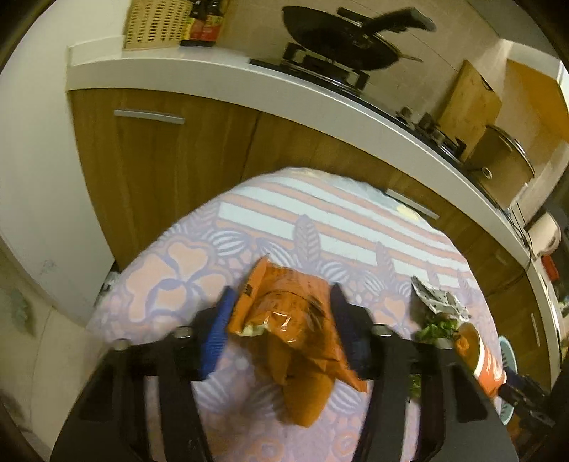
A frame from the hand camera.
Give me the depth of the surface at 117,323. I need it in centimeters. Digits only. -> 10.3
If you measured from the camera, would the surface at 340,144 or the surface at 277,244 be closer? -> surface at 277,244
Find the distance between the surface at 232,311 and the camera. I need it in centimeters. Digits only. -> 10.4
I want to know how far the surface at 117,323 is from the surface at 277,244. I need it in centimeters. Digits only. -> 14.3
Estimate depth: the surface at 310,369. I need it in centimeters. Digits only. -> 10.7
